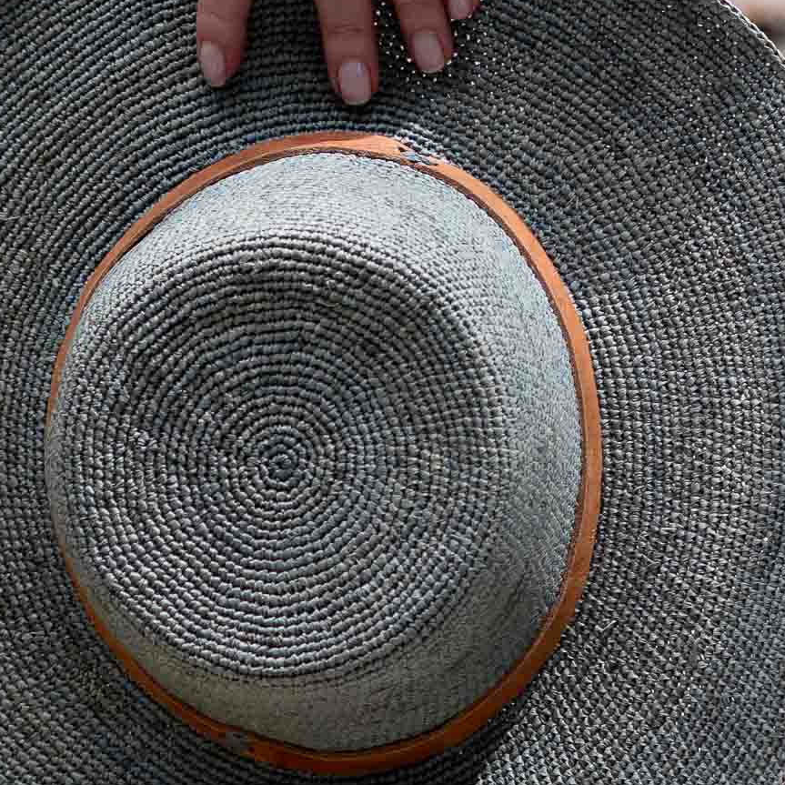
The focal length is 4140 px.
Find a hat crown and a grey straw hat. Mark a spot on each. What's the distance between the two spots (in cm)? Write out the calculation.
Hat crown: pixel (318, 453), depth ≈ 142.3 cm
Grey straw hat: pixel (310, 474), depth ≈ 142.3 cm
Difference across the image ≈ 0.8 cm
Depth difference = 142.3 − 142.3 = 0.0 cm
Total distance = √(difference across the image² + depth difference²) = √(0.8² + 0.0²) = 0.8 cm
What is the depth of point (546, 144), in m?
1.453
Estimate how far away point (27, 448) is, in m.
1.469
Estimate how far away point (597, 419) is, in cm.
144.2
